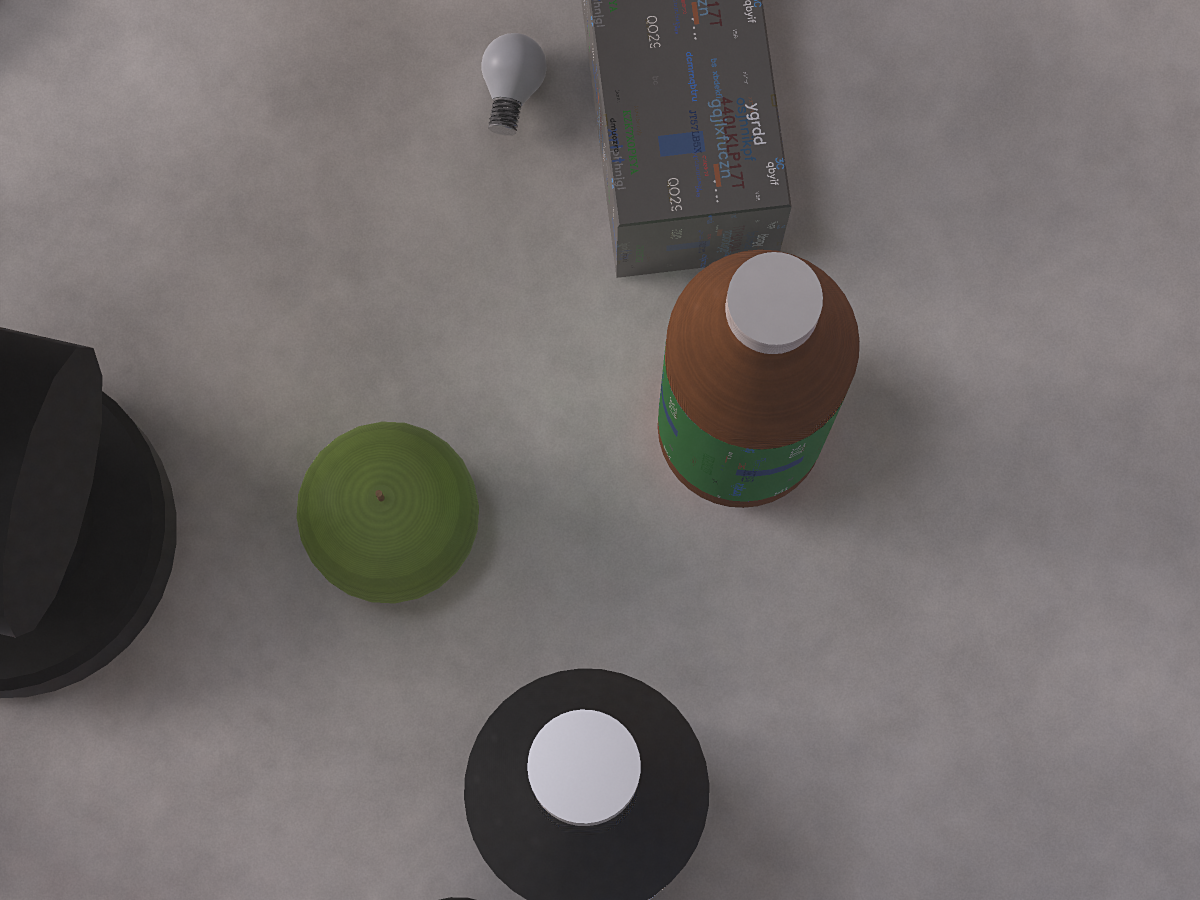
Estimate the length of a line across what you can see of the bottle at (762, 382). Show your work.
Actual size ≈ 6.2 cm
Opposite edges: (666, 341), (836, 414)
Size in the image = √((836 − 666)² + (414 − 341)²) = 185 px
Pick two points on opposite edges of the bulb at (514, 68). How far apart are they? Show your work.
Actual size ≈ 3.9 cm
Opposite edges: (514, 33), (514, 134)
Size in the image = 134 − 33 = 101 px
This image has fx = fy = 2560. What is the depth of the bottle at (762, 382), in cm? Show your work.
Distance = focal length × actual size ÷ size in the image = 2560 × 6.2 ÷ 185 = 85.8 cm
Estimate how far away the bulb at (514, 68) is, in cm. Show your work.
Distance = focal length × actual size ÷ size in the image = 2560 × 3.9 ÷ 101 = 98.9 cm
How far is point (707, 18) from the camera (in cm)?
95.4
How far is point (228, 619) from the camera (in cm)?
98.7
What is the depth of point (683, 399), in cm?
86.4
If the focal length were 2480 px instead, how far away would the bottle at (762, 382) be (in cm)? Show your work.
Distance = focal length × actual size ÷ size in the image = 2480 × 6.2 ÷ 185 = 83.1 cm
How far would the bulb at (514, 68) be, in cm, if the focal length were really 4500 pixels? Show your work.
Distance = focal length × actual size ÷ size in the image = 4500 × 3.9 ÷ 101 = 173.8 cm
